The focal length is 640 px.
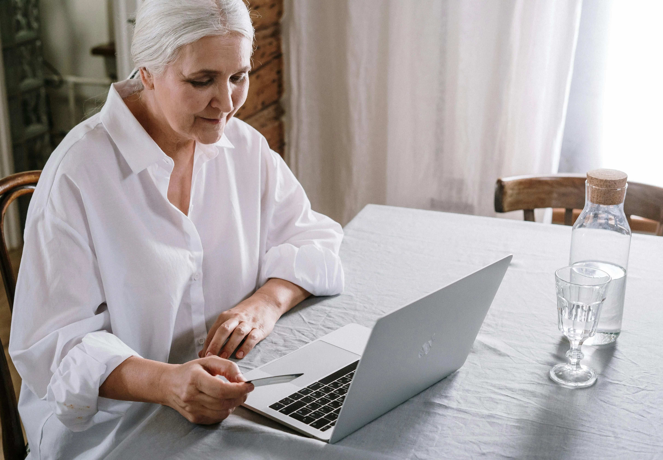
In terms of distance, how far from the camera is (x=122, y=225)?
1.08m

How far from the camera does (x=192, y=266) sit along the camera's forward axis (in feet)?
3.87

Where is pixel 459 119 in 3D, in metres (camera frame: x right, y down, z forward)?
(0.51, -0.44, 2.55)

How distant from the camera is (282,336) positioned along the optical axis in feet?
3.63

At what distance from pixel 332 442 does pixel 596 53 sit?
2.03m

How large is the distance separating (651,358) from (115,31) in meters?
2.39

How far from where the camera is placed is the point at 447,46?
8.25 feet

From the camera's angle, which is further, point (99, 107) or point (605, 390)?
point (99, 107)

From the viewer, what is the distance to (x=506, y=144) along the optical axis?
8.16ft

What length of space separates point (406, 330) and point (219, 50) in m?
0.57

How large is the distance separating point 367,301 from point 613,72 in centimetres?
162

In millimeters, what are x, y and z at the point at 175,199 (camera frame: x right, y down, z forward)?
(-295, -57, 1217)

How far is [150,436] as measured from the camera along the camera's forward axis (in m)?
0.84

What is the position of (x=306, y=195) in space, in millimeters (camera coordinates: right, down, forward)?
(-102, -144, 2678)

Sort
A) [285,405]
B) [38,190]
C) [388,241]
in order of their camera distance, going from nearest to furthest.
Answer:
1. [285,405]
2. [38,190]
3. [388,241]

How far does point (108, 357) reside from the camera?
94cm

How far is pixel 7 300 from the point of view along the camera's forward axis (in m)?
2.79

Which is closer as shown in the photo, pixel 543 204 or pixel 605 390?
pixel 605 390

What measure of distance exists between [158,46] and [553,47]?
1.70 metres

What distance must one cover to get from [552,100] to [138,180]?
1751 mm

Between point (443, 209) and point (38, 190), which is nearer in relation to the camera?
point (38, 190)

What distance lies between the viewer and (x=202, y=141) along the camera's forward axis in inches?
45.4

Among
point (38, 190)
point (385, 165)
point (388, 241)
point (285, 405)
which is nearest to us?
point (285, 405)
